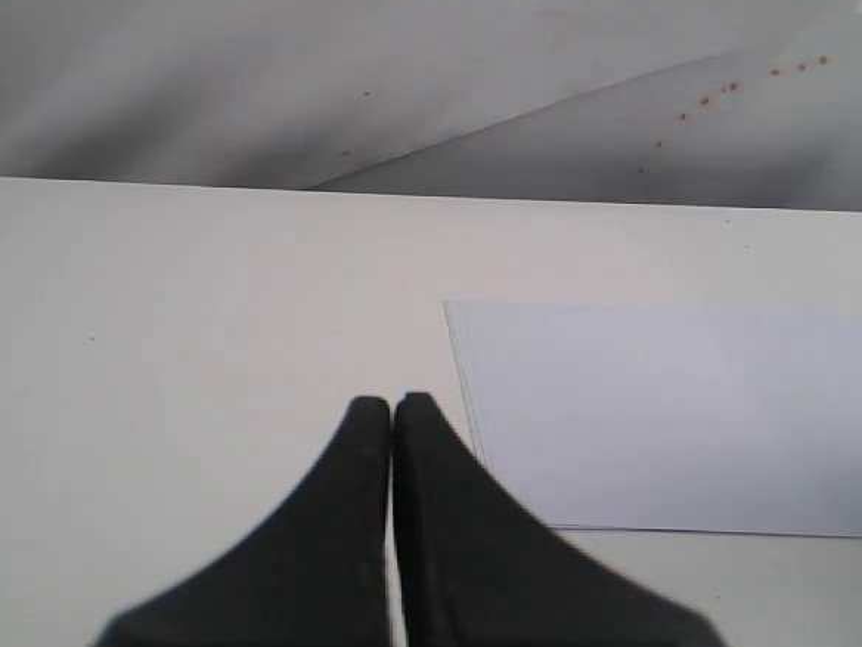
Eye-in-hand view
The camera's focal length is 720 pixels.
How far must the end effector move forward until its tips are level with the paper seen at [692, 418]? About 0.287 metres.
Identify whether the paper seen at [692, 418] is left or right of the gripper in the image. Right.
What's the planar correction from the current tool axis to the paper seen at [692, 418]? 0.184 metres to the right and 0.162 metres down.
